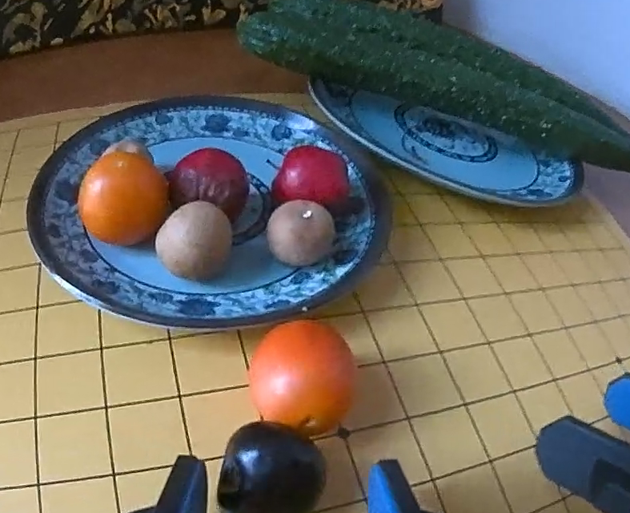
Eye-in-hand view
[INFO] deeper object, the point at [388, 261] vs the point at [479, 430]: the point at [388, 261]
[INFO] farther target (the point at [200, 123], the point at [166, 337]): the point at [200, 123]
[INFO] estimated 3D distance, the point at [479, 430] to the point at [200, 123]: 18.9 cm
[INFO] measured depth of the point at [432, 9]: 44.3 cm
[INFO] the point at [5, 244] depth from viewpoint: 17.1 cm
[INFO] depth reading for the point at [312, 485]: 10.8 cm
[INFO] line length the point at [432, 9] to the point at [166, 337]: 43.6 cm
[INFO] direct distance the point at [5, 244]–the point at [312, 485]: 15.3 cm
